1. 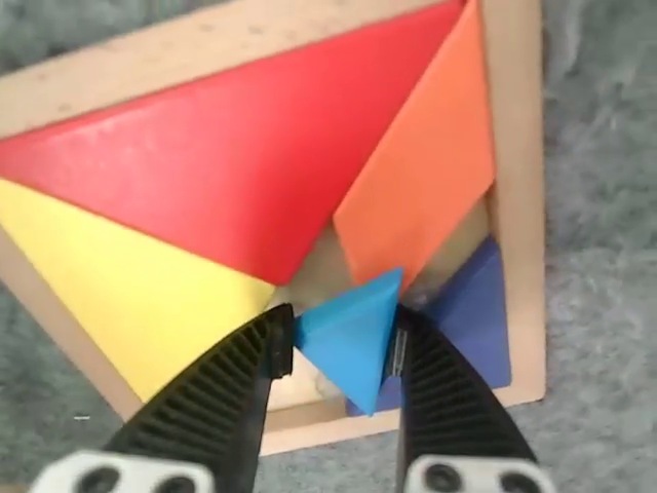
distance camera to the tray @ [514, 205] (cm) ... 10.5
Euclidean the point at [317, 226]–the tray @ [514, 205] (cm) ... 4.4
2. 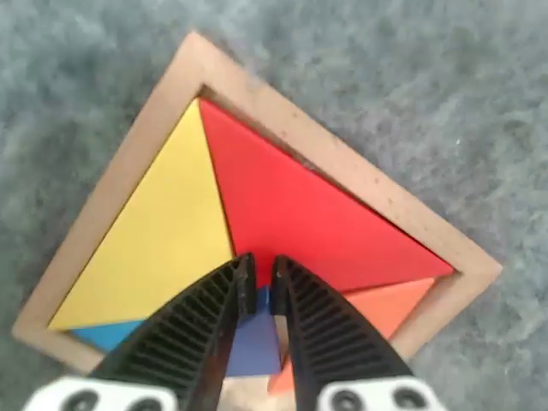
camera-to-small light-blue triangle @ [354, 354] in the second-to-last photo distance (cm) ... 11.6
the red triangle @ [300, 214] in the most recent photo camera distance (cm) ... 13.0
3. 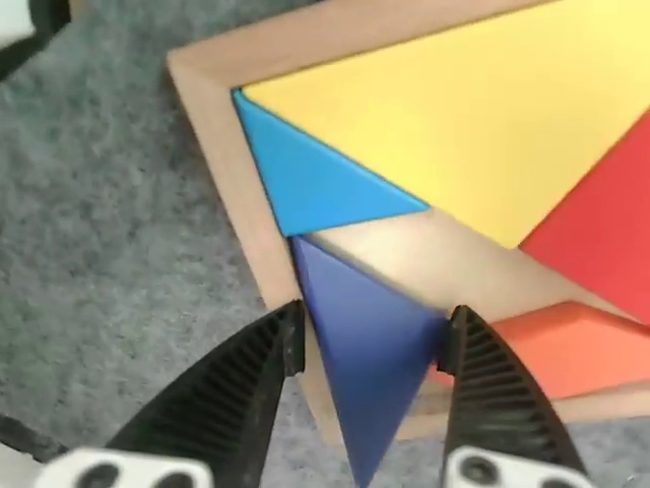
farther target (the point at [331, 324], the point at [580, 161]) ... point at [331, 324]
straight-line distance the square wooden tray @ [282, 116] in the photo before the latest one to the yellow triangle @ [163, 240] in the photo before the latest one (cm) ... 5.8
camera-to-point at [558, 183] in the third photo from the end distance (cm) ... 10.9
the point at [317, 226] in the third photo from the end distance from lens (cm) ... 10.7
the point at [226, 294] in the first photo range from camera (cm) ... 11.7
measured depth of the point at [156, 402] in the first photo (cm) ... 8.8
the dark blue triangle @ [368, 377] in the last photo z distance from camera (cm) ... 13.4
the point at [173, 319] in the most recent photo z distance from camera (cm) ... 13.9
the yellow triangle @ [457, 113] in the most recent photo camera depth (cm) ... 9.6
